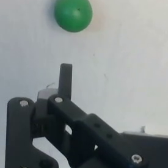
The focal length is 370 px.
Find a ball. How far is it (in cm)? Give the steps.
Location: (73, 12)
Edge pixels: (54, 12), (92, 12)
Span in pixels = 92 − 54 = 38 px
Real span ≈ 4.3 cm
Depth = focal length × real span ÷ span in pixels = 370 × 4.3 ÷ 38 = 41.9 cm
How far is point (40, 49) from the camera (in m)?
0.48
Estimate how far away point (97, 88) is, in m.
0.52
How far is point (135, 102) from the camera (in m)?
0.53
